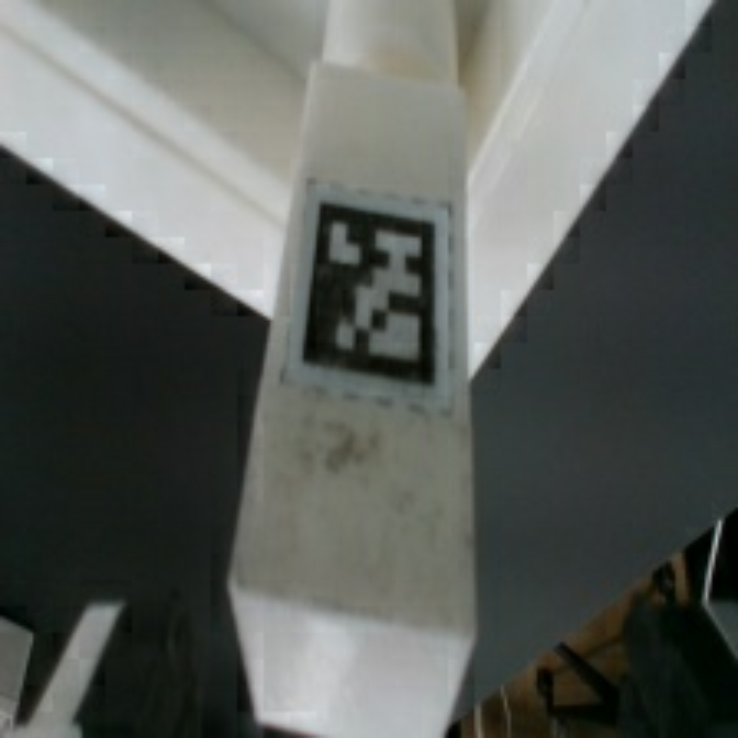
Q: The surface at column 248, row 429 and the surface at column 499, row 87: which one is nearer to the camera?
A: The surface at column 499, row 87
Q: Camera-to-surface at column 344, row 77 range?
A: 102 mm
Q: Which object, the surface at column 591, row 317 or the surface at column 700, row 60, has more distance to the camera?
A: The surface at column 591, row 317
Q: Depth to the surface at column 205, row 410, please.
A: 218 mm
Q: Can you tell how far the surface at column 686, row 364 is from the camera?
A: 184 mm
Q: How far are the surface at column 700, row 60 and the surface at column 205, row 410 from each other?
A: 184 mm
